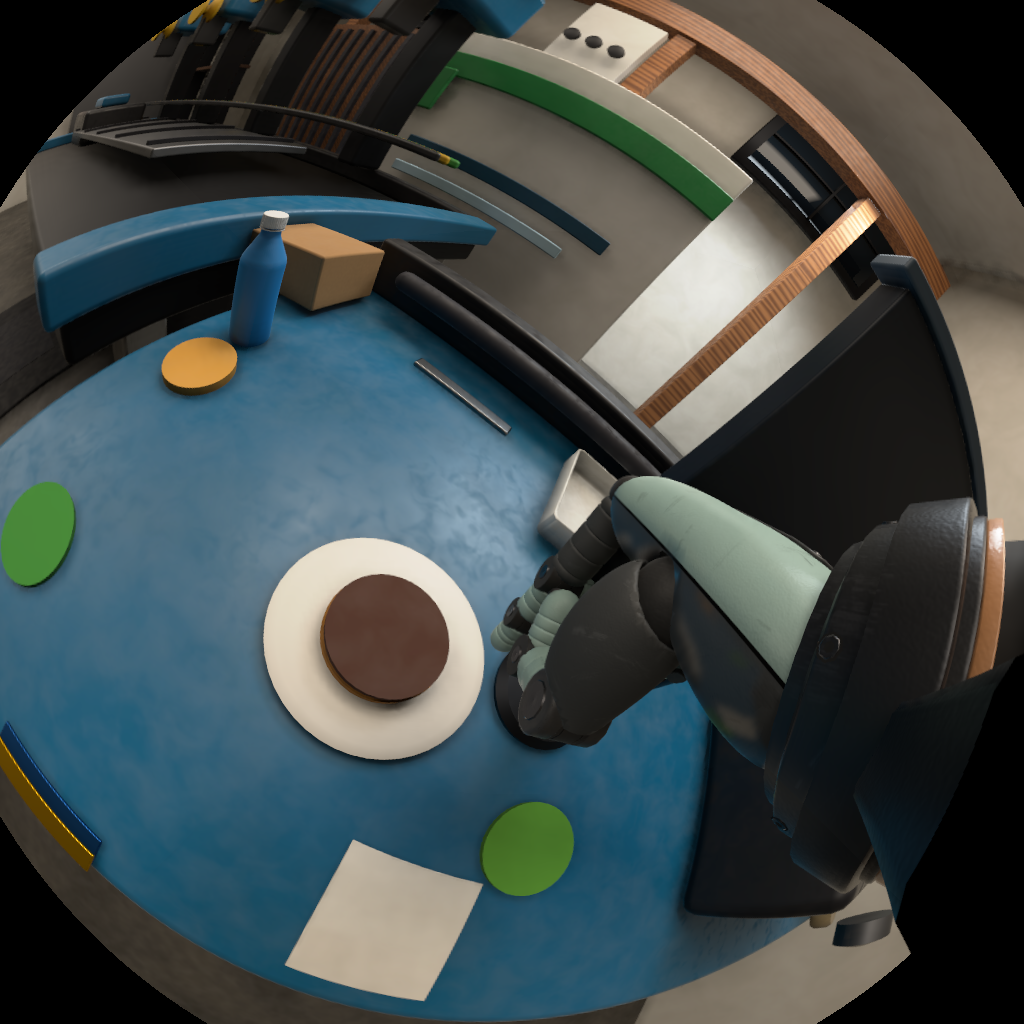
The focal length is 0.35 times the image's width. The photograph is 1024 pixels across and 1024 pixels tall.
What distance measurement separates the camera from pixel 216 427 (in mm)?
297

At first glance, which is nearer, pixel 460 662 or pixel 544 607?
pixel 544 607

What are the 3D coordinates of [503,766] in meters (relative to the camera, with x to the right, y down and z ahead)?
(-0.008, 0.249, 0.291)

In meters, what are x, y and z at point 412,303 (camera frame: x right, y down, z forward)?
(-0.196, -0.411, 0.607)

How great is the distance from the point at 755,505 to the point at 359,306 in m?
0.699

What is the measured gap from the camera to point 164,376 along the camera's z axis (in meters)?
0.261

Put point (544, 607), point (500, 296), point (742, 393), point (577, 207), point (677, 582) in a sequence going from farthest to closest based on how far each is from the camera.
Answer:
point (742, 393), point (500, 296), point (577, 207), point (544, 607), point (677, 582)

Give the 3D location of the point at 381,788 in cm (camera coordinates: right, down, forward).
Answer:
(-10.9, 23.0, 22.3)

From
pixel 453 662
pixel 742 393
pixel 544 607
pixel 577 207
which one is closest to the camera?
pixel 544 607

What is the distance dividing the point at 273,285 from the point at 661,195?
1579 millimetres

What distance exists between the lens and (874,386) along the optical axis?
87 mm

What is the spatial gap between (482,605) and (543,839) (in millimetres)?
269

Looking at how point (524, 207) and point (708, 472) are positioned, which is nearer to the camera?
point (708, 472)

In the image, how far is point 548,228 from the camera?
4.175 feet

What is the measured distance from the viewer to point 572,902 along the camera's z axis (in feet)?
0.710

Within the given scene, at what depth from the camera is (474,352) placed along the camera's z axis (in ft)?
2.091

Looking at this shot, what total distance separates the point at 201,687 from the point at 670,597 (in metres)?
0.324

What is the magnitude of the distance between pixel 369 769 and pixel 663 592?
29.4 centimetres

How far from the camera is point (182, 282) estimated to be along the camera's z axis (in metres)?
0.344

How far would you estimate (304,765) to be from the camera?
0.201 metres

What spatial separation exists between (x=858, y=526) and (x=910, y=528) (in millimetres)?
159

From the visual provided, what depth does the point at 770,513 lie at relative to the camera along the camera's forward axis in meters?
0.141
